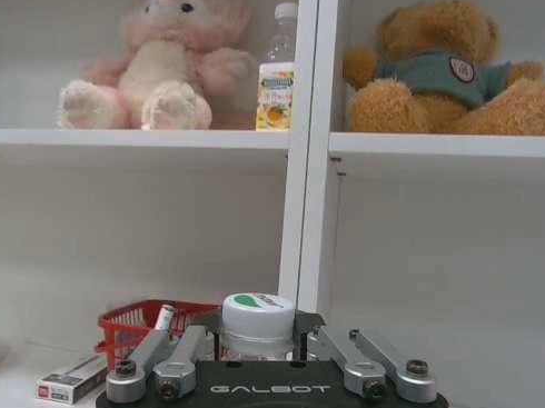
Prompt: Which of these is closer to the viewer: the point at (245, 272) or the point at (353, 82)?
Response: point at (353, 82)

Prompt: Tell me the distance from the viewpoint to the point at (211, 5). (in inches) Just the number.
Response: 24.4

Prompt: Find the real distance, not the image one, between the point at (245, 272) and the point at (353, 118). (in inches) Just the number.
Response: 12.8

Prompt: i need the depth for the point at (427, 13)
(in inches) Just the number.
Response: 21.3

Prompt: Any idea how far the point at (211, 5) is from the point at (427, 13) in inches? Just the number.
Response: 11.2

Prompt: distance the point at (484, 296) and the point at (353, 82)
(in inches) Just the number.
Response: 13.4

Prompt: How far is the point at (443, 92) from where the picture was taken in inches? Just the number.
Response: 20.1

